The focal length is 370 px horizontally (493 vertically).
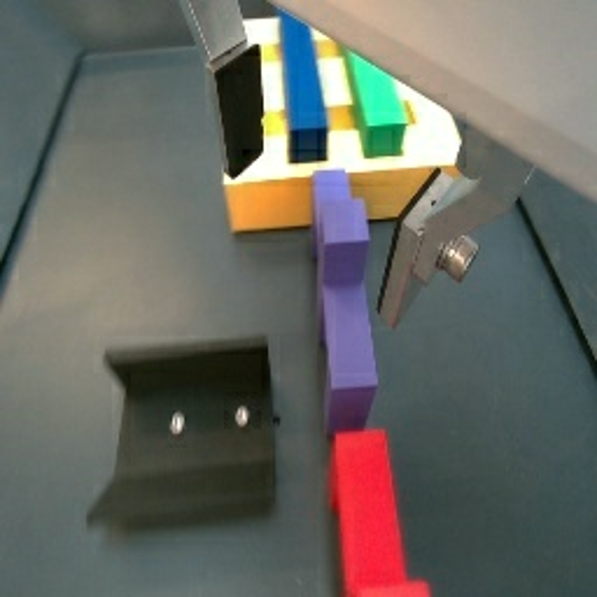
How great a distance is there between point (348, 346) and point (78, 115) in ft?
1.436

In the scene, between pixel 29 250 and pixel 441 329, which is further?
pixel 29 250

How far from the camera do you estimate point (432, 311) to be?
0.334 metres

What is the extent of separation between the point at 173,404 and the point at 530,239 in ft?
1.199

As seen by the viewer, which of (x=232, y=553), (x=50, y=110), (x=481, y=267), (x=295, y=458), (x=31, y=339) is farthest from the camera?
(x=50, y=110)

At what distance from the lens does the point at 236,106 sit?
0.521ft

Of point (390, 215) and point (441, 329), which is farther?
point (390, 215)

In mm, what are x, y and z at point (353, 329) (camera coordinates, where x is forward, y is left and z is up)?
(249, -42, -16)

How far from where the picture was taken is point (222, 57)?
0.146 metres

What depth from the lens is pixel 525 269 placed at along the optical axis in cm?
35.3

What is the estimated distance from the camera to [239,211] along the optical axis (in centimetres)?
35.6

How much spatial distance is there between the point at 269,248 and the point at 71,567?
250mm

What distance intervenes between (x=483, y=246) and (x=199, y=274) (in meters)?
0.286

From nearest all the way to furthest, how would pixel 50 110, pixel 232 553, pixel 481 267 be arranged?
pixel 232 553 < pixel 481 267 < pixel 50 110

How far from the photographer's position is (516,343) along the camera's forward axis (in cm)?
31.9

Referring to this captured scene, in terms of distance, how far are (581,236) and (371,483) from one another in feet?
0.923

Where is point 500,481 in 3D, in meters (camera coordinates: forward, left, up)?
(0.269, -0.156, -0.103)

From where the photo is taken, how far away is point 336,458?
213 mm

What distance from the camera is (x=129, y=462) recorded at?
27.2 cm

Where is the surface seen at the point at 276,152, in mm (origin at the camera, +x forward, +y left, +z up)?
(350, 15, 105)

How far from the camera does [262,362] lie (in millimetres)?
283

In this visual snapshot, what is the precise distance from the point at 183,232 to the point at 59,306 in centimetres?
12.7
